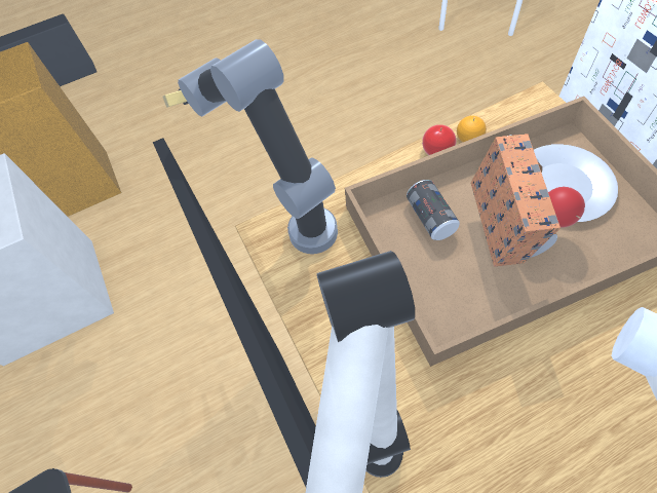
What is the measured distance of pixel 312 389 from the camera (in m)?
1.828

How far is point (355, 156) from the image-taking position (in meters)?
2.367

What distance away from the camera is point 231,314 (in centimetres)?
66.9

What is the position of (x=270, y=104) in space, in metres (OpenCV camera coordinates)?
(-0.097, -0.237, 0.815)

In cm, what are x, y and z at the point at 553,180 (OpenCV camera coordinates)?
(50.6, -14.9, 109.6)

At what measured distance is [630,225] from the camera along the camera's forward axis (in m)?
1.028

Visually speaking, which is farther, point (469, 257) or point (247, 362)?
point (247, 362)

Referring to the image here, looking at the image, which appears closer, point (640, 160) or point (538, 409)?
point (538, 409)

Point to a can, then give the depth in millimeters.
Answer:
(432, 210), 1013 millimeters

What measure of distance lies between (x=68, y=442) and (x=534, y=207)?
1.819 metres

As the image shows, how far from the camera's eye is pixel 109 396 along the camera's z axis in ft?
6.163

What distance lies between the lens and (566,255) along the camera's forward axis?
100.6cm

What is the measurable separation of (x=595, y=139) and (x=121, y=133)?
2270mm

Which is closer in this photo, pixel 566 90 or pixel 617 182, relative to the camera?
pixel 617 182

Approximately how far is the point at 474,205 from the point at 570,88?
535 mm

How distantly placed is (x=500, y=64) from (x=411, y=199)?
6.289 feet

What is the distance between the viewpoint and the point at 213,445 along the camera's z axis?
5.771 ft

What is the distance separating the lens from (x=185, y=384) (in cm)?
187.8

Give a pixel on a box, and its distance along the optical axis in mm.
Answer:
[513,200], 833 mm
